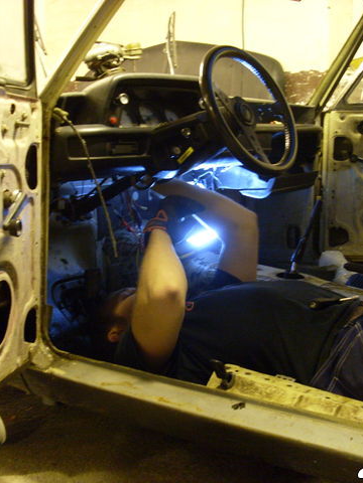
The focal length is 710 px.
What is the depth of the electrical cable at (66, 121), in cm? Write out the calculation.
Opposite edges: (55, 107), (118, 252)
True size ~ 36.5 cm
Size in pixels = sqrt((118 - 55)**2 + (252 - 107)**2) = 158 px
Distance from the camera = focal length * true size / size in pixels = 710 * 36.5 / 158 = 164.0 cm
